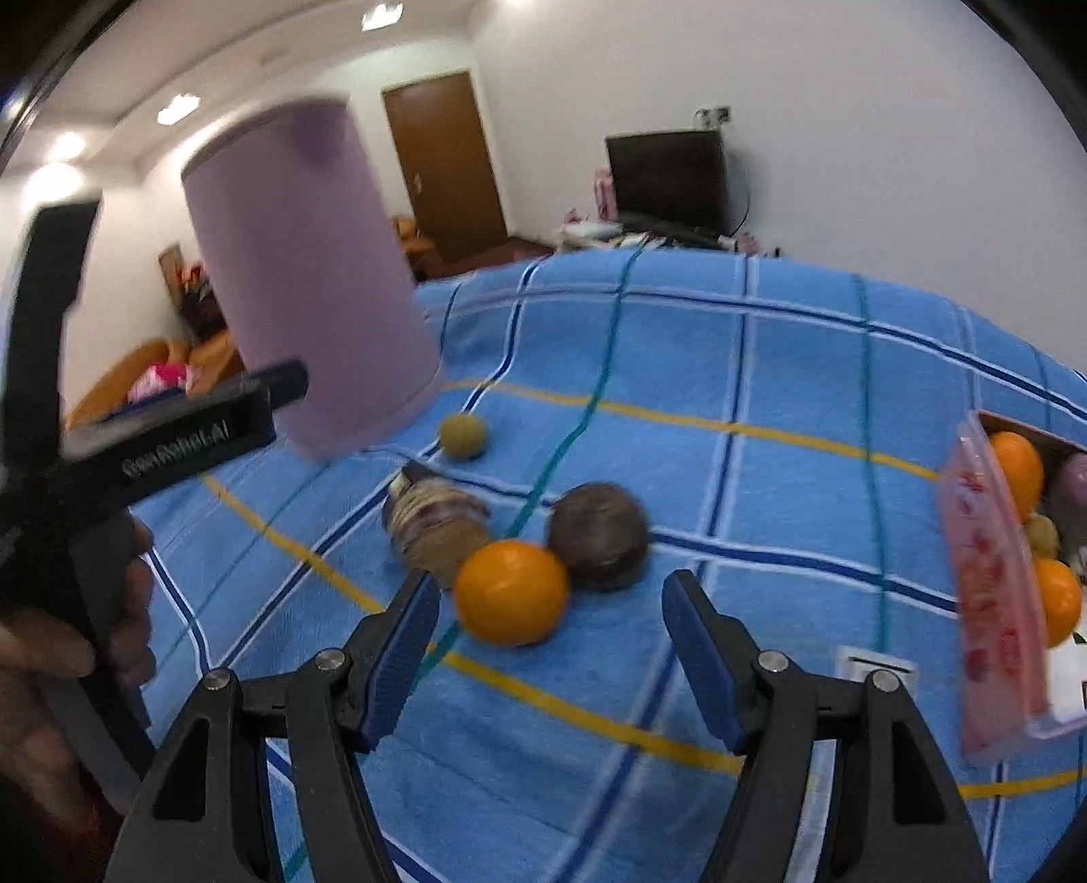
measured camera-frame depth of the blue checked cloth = 169 millimeters
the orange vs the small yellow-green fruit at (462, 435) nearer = the orange
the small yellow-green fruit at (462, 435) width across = 28 millimeters
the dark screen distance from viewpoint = 1390 millimeters
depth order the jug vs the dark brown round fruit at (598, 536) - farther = the jug
